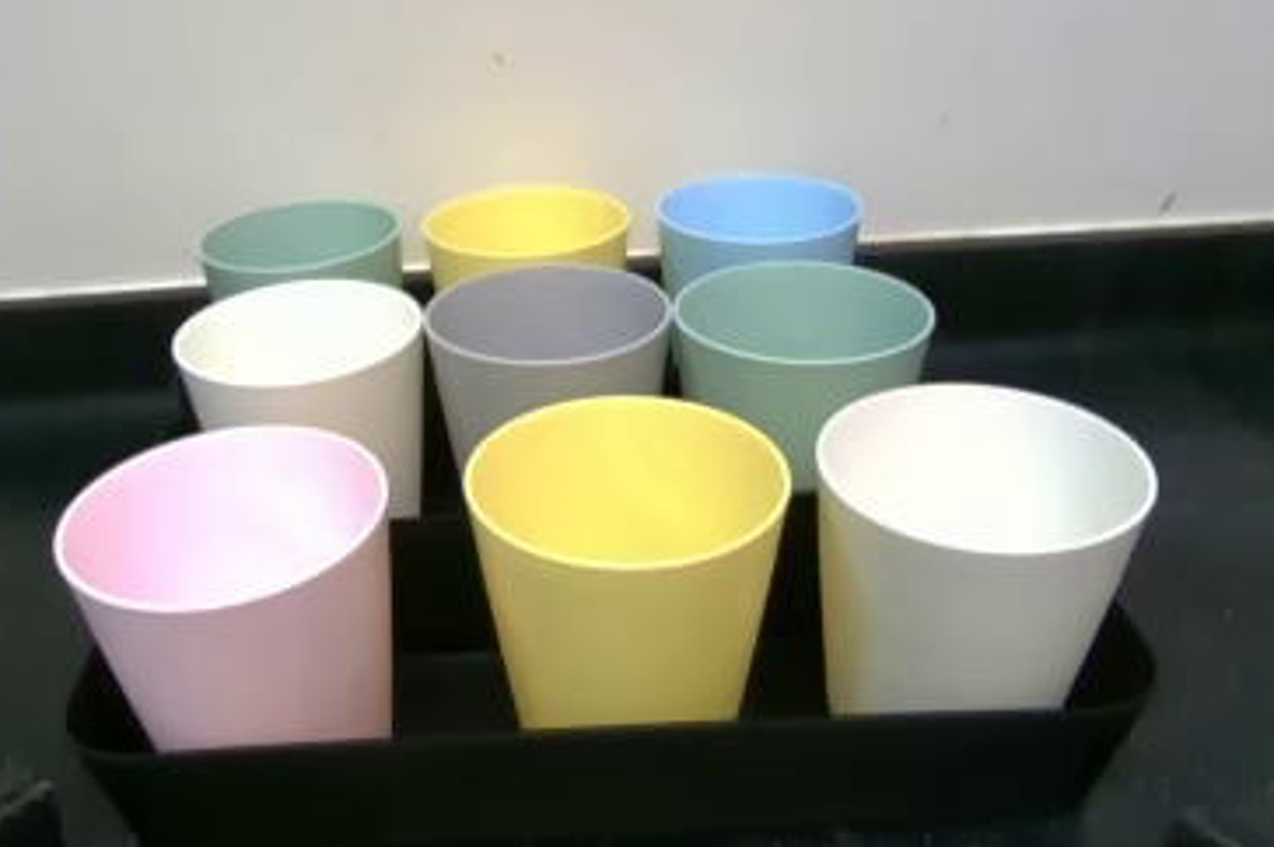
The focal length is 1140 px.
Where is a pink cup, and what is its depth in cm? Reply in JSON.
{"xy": [225, 547], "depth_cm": 29.5}
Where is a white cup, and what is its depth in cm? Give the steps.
Pixel: (985, 488)
Endpoints: (984, 388), (993, 710)
Size in pixels = √((993 - 984)² + (710 - 388)²) = 322 px
Actual size ≈ 8.2 cm
Distance = focal length × actual size / size in pixels = 1140 × 8.2 / 322 = 29.0 cm
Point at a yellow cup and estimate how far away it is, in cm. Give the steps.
Pixel: (628, 488)
Endpoints: (623, 396), (640, 721)
Size in pixels = √((640 - 623)² + (721 - 396)²) = 325 px
Actual size ≈ 8.3 cm
Distance = focal length × actual size / size in pixels = 1140 × 8.3 / 325 = 29.1 cm
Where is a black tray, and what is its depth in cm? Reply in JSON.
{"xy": [775, 771], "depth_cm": 27.0}
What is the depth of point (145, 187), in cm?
48.0
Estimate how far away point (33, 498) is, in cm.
45.2
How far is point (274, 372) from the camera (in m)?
0.38
